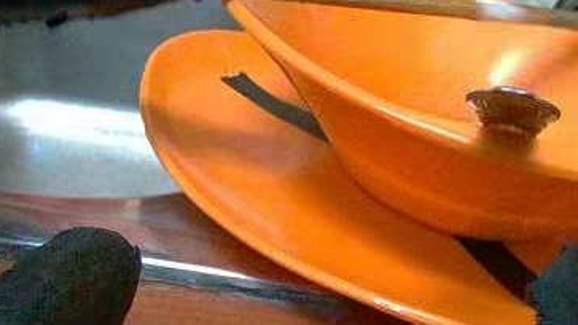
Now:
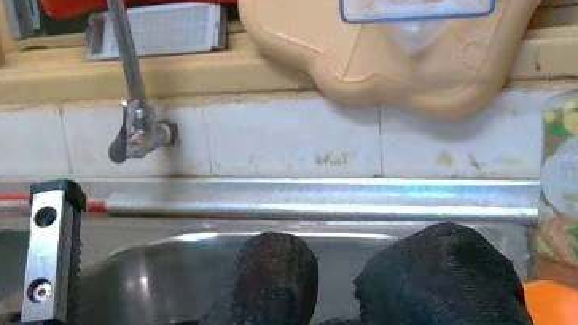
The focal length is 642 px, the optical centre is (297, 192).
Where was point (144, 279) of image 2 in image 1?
out of view
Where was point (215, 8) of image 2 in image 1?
out of view
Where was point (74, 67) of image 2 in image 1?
out of view
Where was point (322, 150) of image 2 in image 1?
out of view
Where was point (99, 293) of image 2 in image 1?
out of view
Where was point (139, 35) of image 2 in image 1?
out of view
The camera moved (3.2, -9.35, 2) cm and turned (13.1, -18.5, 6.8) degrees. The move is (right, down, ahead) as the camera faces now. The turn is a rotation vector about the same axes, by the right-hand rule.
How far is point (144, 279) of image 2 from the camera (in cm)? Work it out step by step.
Same point in image 1: out of view, so can't triangulate
Estimated depth ≈ 59.1 cm
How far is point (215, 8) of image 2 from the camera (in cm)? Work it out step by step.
Same point in image 1: out of view, so can't triangulate
Estimated depth ≈ 69.3 cm
